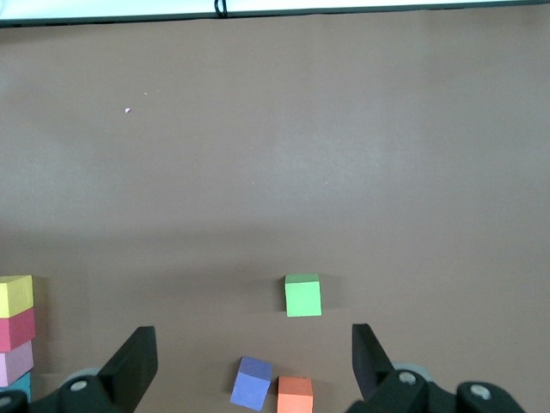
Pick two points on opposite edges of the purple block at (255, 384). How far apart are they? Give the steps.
Actual size ≈ 5.8 cm
Edges: (236, 379), (268, 388)
Size in pixels = √((268 − 236)² + (388 − 379)²) = 33 px
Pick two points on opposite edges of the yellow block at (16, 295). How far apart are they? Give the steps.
Actual size ≈ 6.9 cm
Edges: (16, 275), (16, 314)
Size in pixels = 314 − 275 = 39 px
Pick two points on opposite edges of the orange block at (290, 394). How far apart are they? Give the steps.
Actual size ≈ 6.0 cm
Edges: (278, 394), (312, 394)
Size in pixels = 312 − 278 = 34 px
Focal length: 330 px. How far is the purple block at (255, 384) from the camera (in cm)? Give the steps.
Depth = focal length × actual size ÷ size in pixels = 330 × 5.8 ÷ 33 = 58.0 cm
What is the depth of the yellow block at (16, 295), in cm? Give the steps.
Depth = focal length × actual size ÷ size in pixels = 330 × 6.9 ÷ 39 = 58.4 cm
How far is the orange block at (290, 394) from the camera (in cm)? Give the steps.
Depth = focal length × actual size ÷ size in pixels = 330 × 6.0 ÷ 34 = 58.2 cm
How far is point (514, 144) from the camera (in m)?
0.615
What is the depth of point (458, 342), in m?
0.633
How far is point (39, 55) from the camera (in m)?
0.617
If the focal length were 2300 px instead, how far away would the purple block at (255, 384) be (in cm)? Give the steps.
Depth = focal length × actual size ÷ size in pixels = 2300 × 5.8 ÷ 33 = 404.2 cm
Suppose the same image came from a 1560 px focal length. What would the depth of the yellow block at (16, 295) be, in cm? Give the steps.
Depth = focal length × actual size ÷ size in pixels = 1560 × 6.9 ÷ 39 = 276.0 cm
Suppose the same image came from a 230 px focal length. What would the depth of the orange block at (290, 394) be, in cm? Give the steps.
Depth = focal length × actual size ÷ size in pixels = 230 × 6.0 ÷ 34 = 40.6 cm
